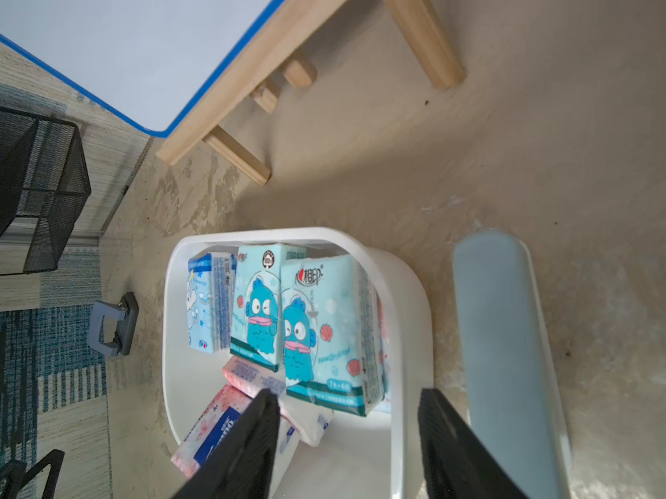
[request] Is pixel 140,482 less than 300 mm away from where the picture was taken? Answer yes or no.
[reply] no
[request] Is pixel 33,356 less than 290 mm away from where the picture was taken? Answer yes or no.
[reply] no
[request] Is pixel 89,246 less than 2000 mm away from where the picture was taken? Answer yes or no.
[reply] yes
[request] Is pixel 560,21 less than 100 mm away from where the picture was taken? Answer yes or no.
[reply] no
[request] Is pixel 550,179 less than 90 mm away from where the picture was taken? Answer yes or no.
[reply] no
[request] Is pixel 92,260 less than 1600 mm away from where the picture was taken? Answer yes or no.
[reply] yes
